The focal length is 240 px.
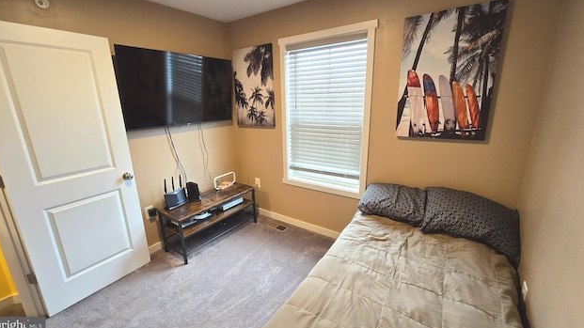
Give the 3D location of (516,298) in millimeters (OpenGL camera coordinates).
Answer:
(1120, -671, -1182)

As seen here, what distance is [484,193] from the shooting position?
5.84 feet

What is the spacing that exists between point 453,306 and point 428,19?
1.87m

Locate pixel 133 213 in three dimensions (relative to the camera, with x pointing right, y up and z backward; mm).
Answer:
(-1433, -449, -2125)

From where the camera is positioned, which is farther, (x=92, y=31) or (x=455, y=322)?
(x=92, y=31)

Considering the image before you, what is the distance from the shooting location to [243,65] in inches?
111

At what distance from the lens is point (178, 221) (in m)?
2.14

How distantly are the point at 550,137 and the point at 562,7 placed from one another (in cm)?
78

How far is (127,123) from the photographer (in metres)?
2.04

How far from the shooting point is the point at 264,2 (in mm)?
2265

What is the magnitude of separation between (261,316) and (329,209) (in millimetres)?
1256

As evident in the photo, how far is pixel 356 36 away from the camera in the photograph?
209 centimetres

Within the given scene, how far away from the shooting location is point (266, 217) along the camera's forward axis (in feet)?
10.3

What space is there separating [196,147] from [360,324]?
7.81 ft

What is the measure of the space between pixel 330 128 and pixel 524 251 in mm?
1690

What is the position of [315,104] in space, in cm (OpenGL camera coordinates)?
(24, 62, -249)

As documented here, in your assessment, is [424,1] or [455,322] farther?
[424,1]

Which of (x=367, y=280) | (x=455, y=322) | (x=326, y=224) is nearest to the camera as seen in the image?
(x=455, y=322)

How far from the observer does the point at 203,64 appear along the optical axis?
2.54m

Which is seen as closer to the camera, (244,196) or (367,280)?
(367,280)

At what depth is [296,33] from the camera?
94.2 inches

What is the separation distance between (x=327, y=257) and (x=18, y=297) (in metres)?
2.45

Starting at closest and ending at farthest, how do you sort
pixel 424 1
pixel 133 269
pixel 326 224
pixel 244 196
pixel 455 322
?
pixel 455 322
pixel 424 1
pixel 133 269
pixel 326 224
pixel 244 196
